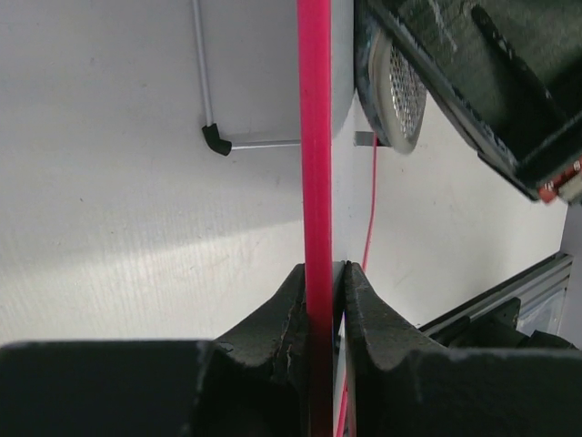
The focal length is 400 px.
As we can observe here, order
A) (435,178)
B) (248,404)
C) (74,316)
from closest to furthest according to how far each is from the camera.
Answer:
(248,404)
(74,316)
(435,178)

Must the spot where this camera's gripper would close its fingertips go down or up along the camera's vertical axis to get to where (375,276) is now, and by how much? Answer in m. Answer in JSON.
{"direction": "down", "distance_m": 0.041}

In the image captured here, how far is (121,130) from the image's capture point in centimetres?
25.1

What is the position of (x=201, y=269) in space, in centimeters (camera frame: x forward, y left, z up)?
(30.5, 6.6, -3.9)

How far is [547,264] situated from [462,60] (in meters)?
0.61

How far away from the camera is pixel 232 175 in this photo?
295 mm

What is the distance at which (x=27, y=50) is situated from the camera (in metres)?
0.22

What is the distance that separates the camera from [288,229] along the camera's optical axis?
1.095 feet

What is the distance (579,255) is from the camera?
0.62 metres

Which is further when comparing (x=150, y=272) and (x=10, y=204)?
(x=150, y=272)

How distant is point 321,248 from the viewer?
93mm

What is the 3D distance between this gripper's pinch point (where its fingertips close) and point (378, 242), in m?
0.26

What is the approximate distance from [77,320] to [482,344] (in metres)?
0.47

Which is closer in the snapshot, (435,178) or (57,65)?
(57,65)

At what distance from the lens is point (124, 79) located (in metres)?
0.24

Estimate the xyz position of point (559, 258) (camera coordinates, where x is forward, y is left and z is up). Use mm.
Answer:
(619, -455, -67)

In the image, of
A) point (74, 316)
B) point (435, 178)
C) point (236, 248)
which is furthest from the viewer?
point (435, 178)

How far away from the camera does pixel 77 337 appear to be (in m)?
0.28

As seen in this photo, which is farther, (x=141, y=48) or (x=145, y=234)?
(x=145, y=234)

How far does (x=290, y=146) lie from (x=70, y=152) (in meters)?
0.14

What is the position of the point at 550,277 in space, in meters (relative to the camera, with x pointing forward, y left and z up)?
(0.604, -0.428, -0.097)

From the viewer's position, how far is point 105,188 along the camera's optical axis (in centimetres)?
25.6

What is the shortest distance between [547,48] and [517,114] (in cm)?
2.3

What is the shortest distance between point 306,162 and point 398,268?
1.183 ft

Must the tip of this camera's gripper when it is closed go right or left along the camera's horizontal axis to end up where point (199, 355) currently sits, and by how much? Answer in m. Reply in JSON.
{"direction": "left", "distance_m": 0.023}

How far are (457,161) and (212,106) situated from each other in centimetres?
28.5

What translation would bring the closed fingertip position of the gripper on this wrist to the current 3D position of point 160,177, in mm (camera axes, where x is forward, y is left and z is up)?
(122, 100, 46)
